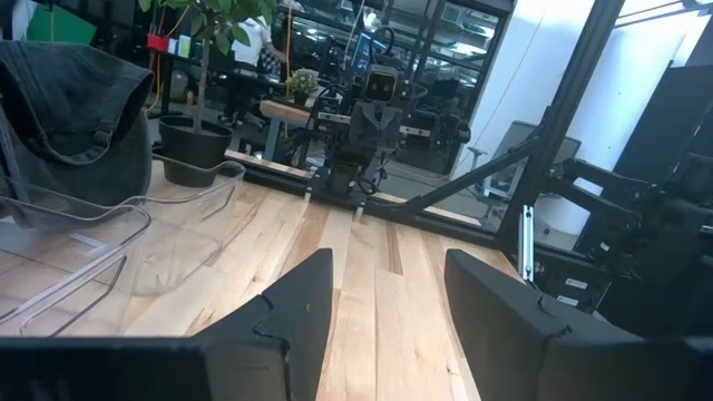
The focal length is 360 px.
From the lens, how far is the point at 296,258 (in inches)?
19.43

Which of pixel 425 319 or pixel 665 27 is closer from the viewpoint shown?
pixel 425 319

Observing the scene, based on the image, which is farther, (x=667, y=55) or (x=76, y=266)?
(x=667, y=55)

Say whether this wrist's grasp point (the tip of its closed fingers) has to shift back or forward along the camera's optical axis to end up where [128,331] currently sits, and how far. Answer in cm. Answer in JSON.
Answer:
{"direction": "forward", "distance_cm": 19.3}

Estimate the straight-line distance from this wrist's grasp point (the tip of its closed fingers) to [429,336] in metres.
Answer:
0.337

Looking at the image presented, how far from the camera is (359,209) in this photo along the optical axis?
2.358ft

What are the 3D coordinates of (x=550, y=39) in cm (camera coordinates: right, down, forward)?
(195.6, -167.3, 364.0)

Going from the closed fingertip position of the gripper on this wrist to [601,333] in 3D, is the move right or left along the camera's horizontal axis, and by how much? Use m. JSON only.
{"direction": "right", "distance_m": 0.030}

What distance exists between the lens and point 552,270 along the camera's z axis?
2.461 ft

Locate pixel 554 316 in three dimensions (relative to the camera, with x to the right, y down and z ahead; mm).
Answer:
(35, 20, 65)

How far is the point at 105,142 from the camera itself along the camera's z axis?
0.420 meters

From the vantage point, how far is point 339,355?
34.6 centimetres

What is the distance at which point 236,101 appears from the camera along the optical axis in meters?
3.827

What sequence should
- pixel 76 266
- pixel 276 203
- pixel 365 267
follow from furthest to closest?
pixel 276 203
pixel 365 267
pixel 76 266

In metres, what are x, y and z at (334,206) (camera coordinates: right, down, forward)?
(-0.048, 0.005, 0.724)

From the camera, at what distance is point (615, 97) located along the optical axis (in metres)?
3.258

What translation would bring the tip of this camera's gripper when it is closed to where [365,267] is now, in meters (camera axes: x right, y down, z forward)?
(0.000, 0.074, 0.414)

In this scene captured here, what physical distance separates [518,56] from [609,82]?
2.993 feet

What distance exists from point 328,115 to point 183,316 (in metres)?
0.350

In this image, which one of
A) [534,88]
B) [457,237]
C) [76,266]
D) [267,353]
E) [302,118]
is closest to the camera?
[267,353]

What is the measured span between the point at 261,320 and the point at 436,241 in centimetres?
66.6

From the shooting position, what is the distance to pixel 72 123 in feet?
1.317

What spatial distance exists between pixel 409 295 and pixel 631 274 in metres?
0.567

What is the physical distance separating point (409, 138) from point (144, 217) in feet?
1.315

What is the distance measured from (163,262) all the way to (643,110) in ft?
11.042

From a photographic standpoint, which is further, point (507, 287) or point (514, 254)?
point (514, 254)

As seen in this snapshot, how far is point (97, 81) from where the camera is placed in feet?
1.376
